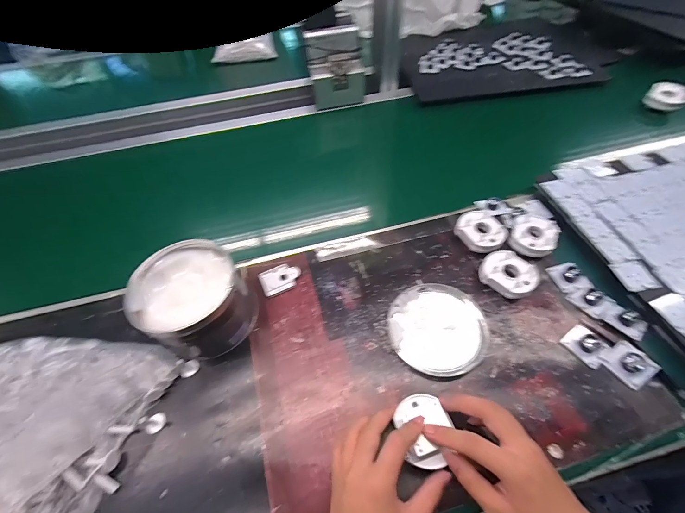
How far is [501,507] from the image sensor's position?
287 mm

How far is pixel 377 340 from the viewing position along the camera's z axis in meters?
0.428

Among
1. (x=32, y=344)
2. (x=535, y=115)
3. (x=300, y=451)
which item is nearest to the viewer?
(x=300, y=451)

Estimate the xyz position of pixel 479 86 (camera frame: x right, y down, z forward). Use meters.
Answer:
(0.338, -0.419, 0.771)

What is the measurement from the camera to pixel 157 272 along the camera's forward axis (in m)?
0.413

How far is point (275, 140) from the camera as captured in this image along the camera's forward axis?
1.029 m

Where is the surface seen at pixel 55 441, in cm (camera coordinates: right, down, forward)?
(-30.0, 19.4, 32.7)

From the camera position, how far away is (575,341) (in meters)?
0.407

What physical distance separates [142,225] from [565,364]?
158.4 centimetres

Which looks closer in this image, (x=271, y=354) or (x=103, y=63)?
(x=271, y=354)

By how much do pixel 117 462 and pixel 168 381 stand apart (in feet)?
0.311

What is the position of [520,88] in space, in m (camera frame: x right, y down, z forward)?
(0.419, -0.396, 0.734)

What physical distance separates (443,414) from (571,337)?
218 millimetres

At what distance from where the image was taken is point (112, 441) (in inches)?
14.77

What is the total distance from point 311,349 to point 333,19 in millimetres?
734

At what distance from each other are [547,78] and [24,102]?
1885 mm

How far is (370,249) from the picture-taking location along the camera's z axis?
1.682 feet

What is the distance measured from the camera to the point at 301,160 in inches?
41.55

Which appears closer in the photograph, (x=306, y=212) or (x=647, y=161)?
(x=647, y=161)

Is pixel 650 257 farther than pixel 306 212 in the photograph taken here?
No

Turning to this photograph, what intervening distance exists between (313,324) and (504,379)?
25.6 cm

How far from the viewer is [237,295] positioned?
1.356ft

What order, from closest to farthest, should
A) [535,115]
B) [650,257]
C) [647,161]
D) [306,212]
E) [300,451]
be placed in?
[300,451] < [650,257] < [647,161] < [535,115] < [306,212]
